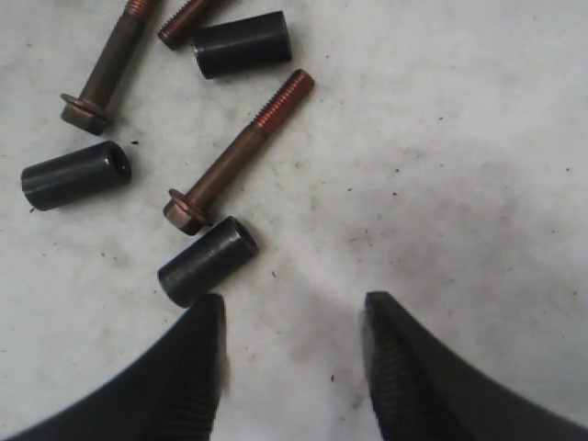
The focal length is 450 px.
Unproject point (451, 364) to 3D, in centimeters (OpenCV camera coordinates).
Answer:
(2.8, 3.0, 8.2)

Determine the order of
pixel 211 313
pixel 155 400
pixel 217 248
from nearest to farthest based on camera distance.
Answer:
pixel 155 400, pixel 211 313, pixel 217 248

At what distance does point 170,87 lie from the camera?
0.587 feet

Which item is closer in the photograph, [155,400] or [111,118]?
[155,400]

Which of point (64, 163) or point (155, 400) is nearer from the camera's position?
point (155, 400)

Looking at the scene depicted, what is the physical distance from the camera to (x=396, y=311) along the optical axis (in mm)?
103

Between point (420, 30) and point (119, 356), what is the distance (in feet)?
0.56

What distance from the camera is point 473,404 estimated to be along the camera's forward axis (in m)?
0.07

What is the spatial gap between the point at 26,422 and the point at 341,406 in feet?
0.41

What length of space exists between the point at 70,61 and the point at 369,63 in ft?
0.39

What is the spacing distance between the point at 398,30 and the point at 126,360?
16.6cm

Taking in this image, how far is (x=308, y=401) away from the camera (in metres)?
0.17

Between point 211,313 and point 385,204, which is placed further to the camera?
point 385,204

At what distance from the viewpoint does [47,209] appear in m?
0.17

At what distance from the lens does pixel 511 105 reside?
17.0 cm

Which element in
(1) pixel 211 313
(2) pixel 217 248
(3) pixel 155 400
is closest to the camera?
(3) pixel 155 400

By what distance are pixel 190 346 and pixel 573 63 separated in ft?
0.55

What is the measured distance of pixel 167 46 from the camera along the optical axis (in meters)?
0.17

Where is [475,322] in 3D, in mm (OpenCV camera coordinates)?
(67, 45, 169)

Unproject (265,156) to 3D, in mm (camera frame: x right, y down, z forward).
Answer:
(-12, -17, 176)

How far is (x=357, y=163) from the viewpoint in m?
0.17

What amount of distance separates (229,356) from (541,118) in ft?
0.49

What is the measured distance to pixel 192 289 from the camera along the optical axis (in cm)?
16.3
